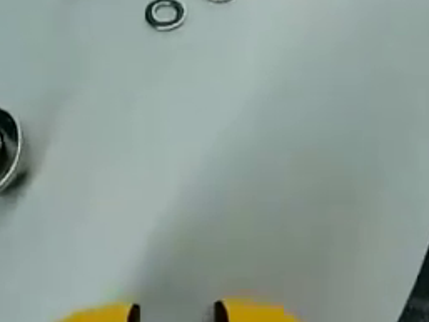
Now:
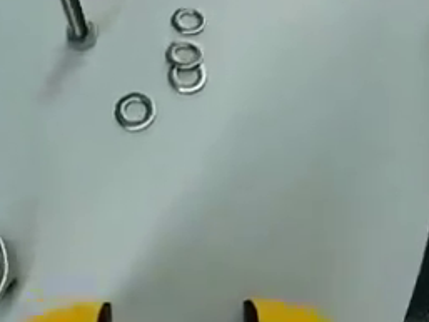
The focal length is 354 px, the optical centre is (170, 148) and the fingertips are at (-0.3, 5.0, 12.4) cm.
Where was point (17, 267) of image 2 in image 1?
[29, 155]
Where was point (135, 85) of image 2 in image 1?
out of view
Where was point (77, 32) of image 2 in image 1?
out of view
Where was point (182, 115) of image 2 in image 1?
[213, 22]
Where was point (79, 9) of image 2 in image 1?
out of view
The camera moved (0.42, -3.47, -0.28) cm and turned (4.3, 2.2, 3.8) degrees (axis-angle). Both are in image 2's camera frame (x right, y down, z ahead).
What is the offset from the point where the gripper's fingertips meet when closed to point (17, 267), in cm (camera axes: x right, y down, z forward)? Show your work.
In image 1: (29, 155)
Lens distortion: too large to triangulate
Estimated depth ~ 14.5 cm
Right of the camera ~ -7.0 cm
Down from the camera ~ 5.5 cm
From the fingertips = (right, down, depth) - fingertips = (-7.0, 5.5, 14.5) - (-0.3, 5.0, 12.4) = (-6.7, 0.5, 2.1) cm
Would closing now pinch that exact spot? no
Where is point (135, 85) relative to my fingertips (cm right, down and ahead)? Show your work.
In image 1: out of view, so can't triangulate
Estimated depth ~ 17.5 cm
Right of the camera = (x - centre x) * depth / focal length = (135 - 170) * 17.5 / 354 = -1.7 cm
Down from the camera = (y - centre y) * depth / focal length = (85 - 148) * 17.5 / 354 = -3.1 cm
From the fingertips = (right, down, depth) - fingertips = (-1.7, -3.1, 17.5) - (-0.3, 5.0, 12.4) = (-1.4, -8.1, 5.1) cm
Would closing now pinch that exact spot? no
